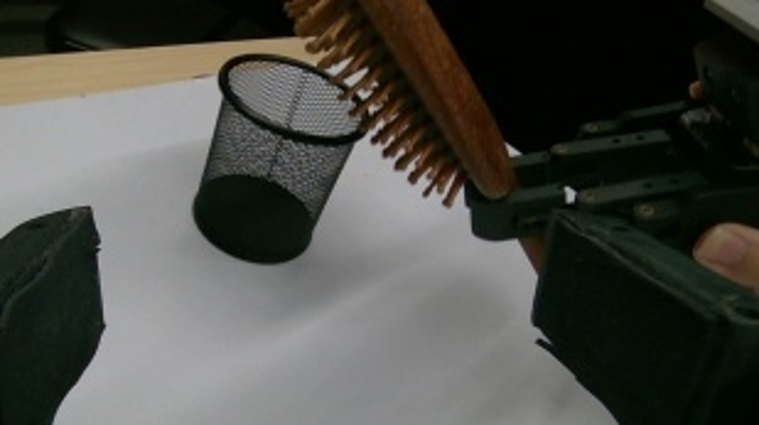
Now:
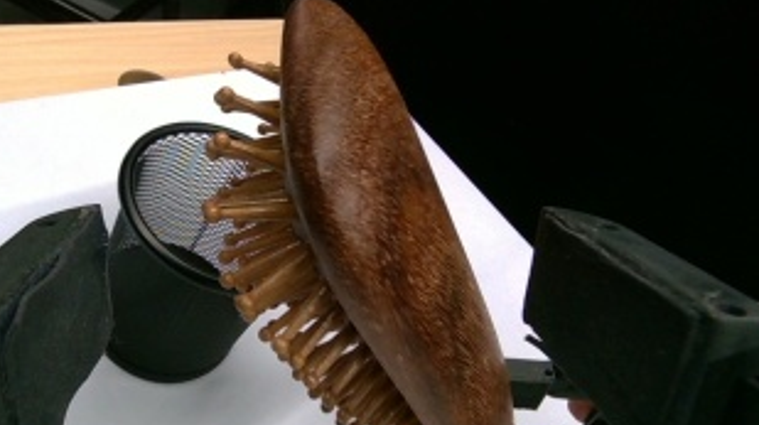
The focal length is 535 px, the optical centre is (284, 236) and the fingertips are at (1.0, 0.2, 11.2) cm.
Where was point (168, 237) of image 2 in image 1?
[247, 167]
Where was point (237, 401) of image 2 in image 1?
[324, 276]
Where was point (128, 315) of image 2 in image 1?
[224, 215]
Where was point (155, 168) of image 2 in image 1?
[242, 88]
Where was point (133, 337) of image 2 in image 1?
[230, 229]
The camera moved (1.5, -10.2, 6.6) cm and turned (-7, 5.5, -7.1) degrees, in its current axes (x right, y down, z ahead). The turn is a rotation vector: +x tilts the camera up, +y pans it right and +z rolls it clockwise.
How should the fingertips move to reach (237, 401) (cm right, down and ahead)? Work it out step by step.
In image 1: (324, 276)
Lens distortion: small
Corrected for the turn = (324, 276) rotated by (7, -5.5, 7.1) degrees = (271, 212)
Parallax in y = 212 - 401 = -189 px
Pixels from centre = 212 - 236 = -24 px
Depth = (focal length × move down - pixels from centre × move ahead) / parallax = (535 × (-10.2) - (-24) × 6.6) / (-189) = (-5457 - (-158.4)) / (-189) = -5298.6 / (-189) = 28.0 cm
Right of the camera = (x - centre x) × depth / focal length = (237 - 284) × 28.0 / 535 = -2.5 cm
Down from the camera = (y - centre y) × depth / focal length = (401 - 236) × 28.0 / 535 = 8.6 cm
Offset = (right, down, depth) - fingertips = (-2.5, 8.6, 28.0) - (1.0, 0.2, 11.2) = (-3.5, 8.4, 16.8) cm
Between the fingers? no
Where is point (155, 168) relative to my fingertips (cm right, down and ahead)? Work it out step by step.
In image 1: (242, 88)
Lens distortion: small
Corrected for the turn = (242, 88) rotated by (7, -5.5, 7.1) degrees = (211, 5)
Parallax in y = 5 - 168 = -163 px
Pixels from centre = 5 - 236 = -231 px
Depth = (focal length × move down - pixels from centre × move ahead) / parallax = (535 × (-10.2) - (-231) × 6.6) / (-163) = (-5457 - (-1524.6)) / (-163) = -3932.4 / (-163) = 24.1 cm
Right of the camera = (x - centre x) × depth / focal length = (155 - 284) × 24.1 / 535 = -5.8 cm
Down from the camera = (y - centre y) × depth / focal length = (168 - 236) × 24.1 / 535 = -3.1 cm
Offset = (right, down, depth) - fingertips = (-5.8, -3.1, 24.1) - (1.0, 0.2, 11.2) = (-6.8, -3.3, 12.9) cm
Between the fingers? no
